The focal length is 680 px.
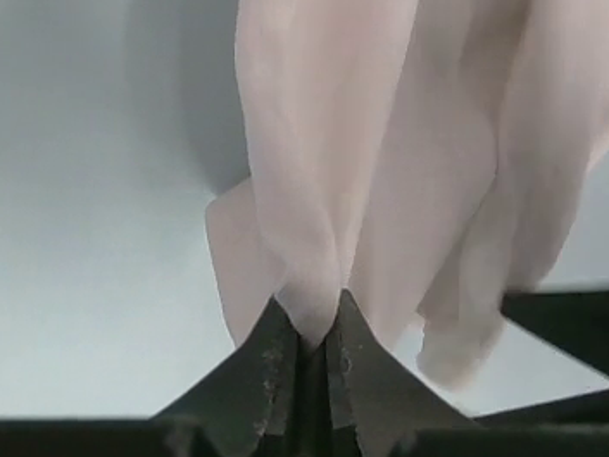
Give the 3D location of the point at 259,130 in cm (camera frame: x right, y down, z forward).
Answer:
(-1.0, -2.2, 15.1)

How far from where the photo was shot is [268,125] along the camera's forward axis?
15.0cm

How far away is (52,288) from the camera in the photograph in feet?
0.709

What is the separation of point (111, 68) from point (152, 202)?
0.147 ft

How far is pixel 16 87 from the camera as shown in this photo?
0.629 ft

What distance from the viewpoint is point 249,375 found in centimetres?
9.5

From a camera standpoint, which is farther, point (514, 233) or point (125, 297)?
point (514, 233)

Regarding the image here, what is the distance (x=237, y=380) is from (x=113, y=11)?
141 mm

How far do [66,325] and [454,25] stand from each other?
180 mm

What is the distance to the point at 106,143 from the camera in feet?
0.683

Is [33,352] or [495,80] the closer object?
[33,352]

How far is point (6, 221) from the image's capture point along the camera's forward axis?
203mm

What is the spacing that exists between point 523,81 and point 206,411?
0.237 metres

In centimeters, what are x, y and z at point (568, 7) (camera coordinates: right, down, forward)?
(10.8, -9.1, 27.2)

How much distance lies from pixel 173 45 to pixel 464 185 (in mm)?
134

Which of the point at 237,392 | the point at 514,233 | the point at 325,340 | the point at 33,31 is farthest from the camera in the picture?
the point at 514,233

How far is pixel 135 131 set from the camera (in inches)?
8.32

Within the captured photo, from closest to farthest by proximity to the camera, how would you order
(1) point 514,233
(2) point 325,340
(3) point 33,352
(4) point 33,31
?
(2) point 325,340, (4) point 33,31, (3) point 33,352, (1) point 514,233

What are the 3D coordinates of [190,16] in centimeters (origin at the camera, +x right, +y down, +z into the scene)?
(-3.5, -6.5, 20.7)

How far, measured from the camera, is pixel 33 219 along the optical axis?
0.206 m

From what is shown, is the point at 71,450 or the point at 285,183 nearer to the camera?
the point at 71,450

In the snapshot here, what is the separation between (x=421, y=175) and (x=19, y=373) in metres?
0.162

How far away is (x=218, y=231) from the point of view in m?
0.235
